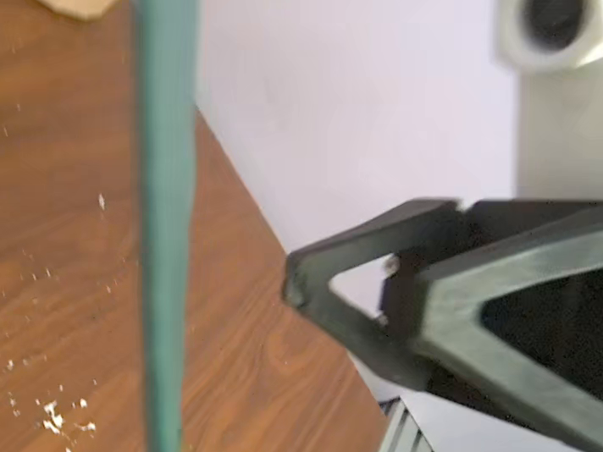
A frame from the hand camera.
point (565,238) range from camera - 15.4 centimetres
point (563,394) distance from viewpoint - 16.1 centimetres
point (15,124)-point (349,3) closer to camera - point (15,124)
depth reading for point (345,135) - 60.6 centimetres
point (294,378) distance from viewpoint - 53.8 centimetres
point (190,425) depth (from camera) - 39.8 centimetres
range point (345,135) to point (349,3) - 11.0 centimetres
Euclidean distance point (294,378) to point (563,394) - 39.6 centimetres
